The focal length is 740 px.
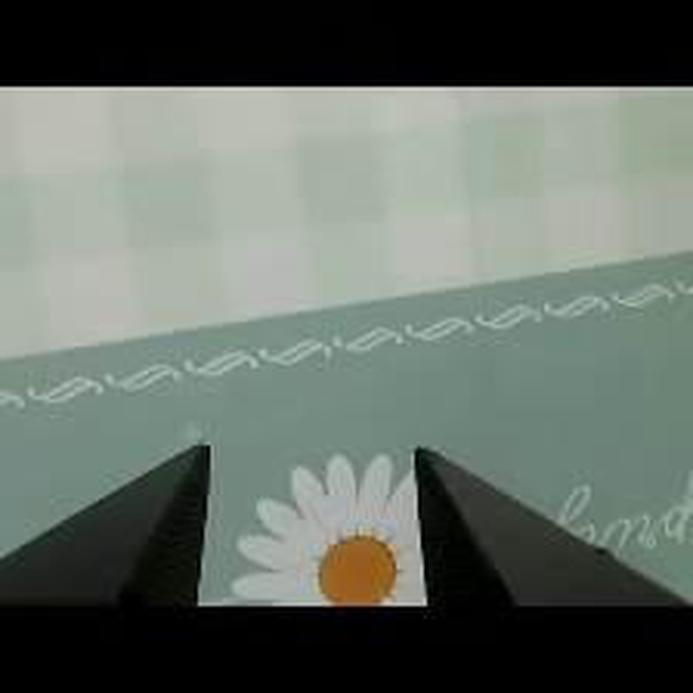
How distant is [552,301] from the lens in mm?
364

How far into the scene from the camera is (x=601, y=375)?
37.2 centimetres

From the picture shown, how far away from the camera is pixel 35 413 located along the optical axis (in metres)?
0.333

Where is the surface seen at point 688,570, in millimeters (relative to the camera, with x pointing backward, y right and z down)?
(-388, 191, 111)

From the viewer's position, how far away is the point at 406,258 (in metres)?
0.351

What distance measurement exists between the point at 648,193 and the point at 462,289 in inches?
4.12

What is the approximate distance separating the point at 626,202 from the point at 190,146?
0.692ft

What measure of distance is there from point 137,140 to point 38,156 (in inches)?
1.68

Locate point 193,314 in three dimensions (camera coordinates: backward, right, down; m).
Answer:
(-0.339, -0.059, -0.020)

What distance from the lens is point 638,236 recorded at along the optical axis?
0.367m

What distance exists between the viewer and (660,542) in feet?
1.262

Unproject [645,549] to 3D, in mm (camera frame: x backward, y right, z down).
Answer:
(-384, 166, 99)

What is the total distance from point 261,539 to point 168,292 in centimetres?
12.4

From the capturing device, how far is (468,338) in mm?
359

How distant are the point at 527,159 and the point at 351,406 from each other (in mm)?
145

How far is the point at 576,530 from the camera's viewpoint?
378 mm

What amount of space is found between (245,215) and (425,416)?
0.128 metres

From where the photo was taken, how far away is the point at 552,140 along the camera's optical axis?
355mm
